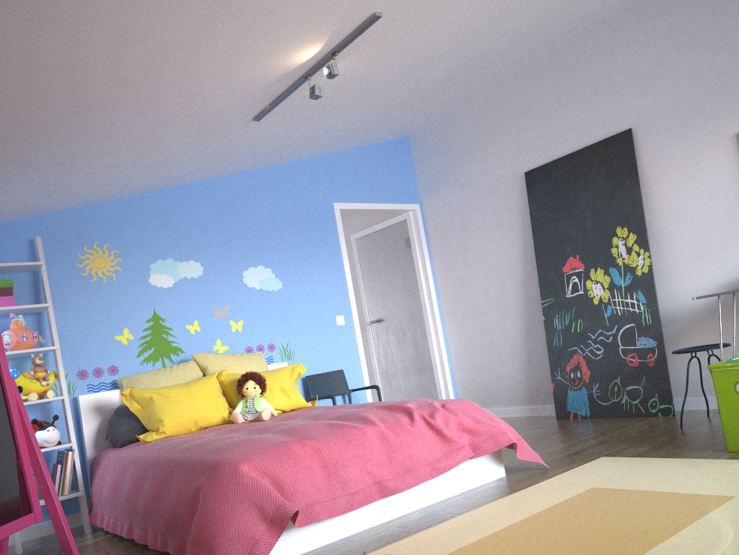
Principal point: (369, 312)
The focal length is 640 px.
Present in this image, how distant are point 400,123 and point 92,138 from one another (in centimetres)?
301

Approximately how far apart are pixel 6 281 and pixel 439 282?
12.2 ft

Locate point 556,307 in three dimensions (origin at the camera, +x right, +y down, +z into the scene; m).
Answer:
(1.47, -0.04, 5.02)

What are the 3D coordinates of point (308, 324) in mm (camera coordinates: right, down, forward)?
(-506, 94, 5303)

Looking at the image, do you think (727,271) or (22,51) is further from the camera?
(727,271)

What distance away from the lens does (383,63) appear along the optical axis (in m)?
3.67

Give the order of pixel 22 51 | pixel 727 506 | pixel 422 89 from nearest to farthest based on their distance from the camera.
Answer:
1. pixel 22 51
2. pixel 727 506
3. pixel 422 89

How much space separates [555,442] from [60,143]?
3.27 metres

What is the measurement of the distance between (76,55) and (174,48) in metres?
0.38

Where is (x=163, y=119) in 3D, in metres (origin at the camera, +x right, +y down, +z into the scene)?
(-1.05, -0.98, 3.25)

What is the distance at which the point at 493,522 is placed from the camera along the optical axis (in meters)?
2.54

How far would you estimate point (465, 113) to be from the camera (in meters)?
5.76

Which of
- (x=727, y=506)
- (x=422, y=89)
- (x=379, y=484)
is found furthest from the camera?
(x=422, y=89)

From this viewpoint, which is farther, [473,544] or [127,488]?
[127,488]

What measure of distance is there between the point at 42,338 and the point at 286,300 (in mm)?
1828

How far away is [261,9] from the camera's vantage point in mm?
2428

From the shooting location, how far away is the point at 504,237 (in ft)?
18.2

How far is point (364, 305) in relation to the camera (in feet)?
22.6

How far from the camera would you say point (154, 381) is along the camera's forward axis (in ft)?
13.7

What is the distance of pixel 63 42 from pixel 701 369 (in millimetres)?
3778

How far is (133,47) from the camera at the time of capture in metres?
2.35

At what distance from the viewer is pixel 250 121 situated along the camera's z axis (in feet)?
12.6

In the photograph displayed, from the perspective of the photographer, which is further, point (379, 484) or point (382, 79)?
point (382, 79)
